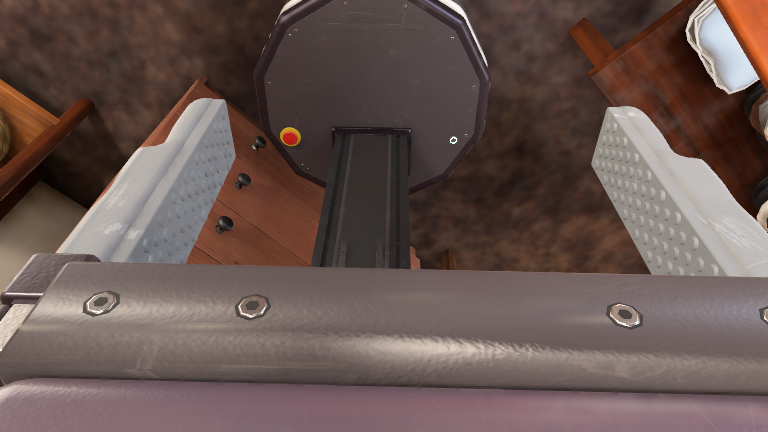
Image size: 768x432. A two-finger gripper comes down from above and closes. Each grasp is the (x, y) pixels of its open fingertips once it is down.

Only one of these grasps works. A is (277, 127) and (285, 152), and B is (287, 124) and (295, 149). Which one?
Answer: B

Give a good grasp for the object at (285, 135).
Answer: [[278, 132], [302, 141]]

